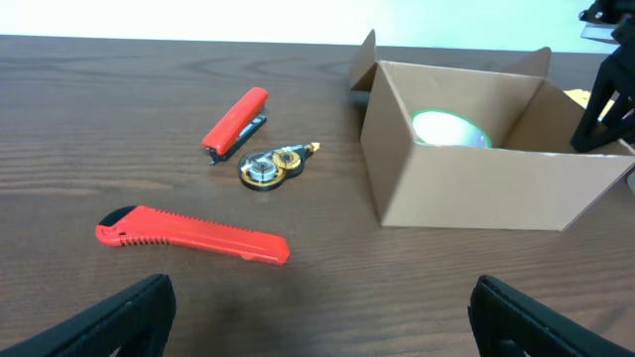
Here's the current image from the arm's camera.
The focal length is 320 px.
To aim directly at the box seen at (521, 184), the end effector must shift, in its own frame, down.
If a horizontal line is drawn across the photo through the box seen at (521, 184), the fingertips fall below it.
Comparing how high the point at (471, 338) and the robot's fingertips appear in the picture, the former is lower.
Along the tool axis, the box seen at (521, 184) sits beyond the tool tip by 16.7 cm.
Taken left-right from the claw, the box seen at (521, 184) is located 16.8 cm to the right.
